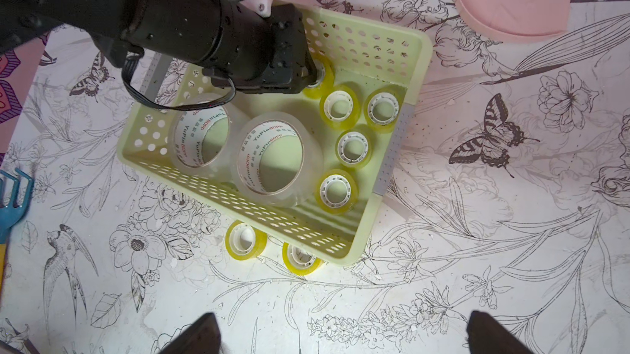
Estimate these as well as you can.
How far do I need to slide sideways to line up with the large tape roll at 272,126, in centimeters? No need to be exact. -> left: 9 cm
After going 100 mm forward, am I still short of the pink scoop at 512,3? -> yes
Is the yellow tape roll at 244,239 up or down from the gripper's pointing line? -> down
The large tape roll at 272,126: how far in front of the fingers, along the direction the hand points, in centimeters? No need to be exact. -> approximately 24 cm
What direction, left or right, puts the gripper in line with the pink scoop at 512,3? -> right
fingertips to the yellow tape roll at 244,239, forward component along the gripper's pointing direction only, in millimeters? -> approximately 203 mm
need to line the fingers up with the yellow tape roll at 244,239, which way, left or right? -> left
